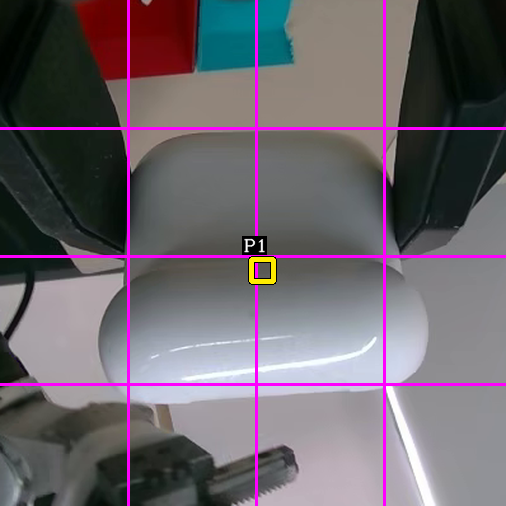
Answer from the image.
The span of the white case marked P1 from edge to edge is 4.8 cm.
